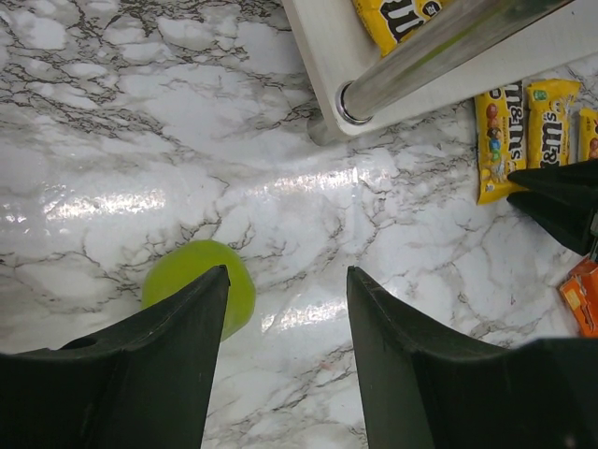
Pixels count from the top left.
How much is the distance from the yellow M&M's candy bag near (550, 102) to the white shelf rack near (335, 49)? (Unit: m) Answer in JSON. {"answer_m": 0.279}
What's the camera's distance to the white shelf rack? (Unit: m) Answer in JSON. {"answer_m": 0.244}
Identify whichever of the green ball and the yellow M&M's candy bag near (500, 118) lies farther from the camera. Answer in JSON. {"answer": "yellow M&M's candy bag"}
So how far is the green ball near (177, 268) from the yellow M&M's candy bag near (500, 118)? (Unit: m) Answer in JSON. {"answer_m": 0.316}
